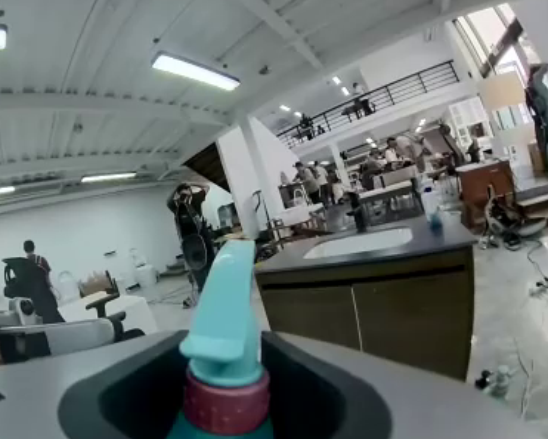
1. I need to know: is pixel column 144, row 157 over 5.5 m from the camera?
No
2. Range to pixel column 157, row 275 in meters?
5.02
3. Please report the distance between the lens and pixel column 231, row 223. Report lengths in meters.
5.31
